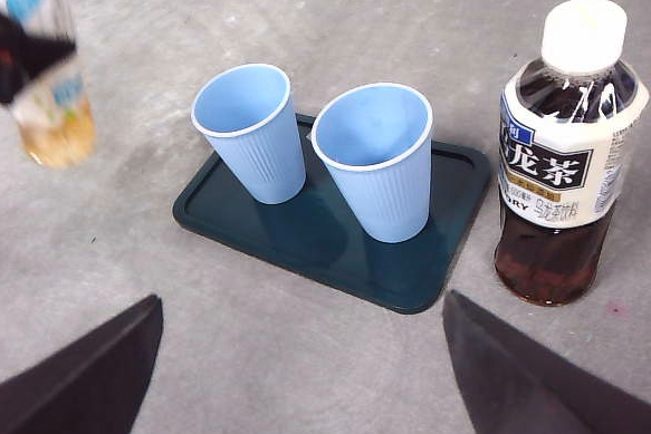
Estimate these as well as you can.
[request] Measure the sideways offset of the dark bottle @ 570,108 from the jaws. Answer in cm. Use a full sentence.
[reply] The arm's lateral step to align the jaws with the dark bottle @ 570,108 is 11.6 centimeters right.
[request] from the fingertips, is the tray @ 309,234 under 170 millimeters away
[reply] No
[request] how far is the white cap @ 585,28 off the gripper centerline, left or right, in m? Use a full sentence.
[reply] Measured left/right from the fingertips, the white cap @ 585,28 sits 0.114 meters right.
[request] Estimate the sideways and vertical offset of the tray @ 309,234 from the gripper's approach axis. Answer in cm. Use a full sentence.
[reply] It's 0.6 centimeters right and 11.9 centimeters down in the gripper's frame.
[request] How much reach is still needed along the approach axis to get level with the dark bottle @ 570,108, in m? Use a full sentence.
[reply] Projected onto the approach axis, the distance from the fingertips to the dark bottle @ 570,108 comes to 0.114 meters.
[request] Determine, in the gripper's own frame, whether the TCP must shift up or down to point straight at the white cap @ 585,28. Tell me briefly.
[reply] The gripper should go up.
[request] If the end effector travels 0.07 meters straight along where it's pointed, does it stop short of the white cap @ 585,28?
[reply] Yes
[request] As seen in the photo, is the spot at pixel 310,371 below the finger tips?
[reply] Yes.
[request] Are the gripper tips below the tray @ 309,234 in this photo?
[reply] Yes.
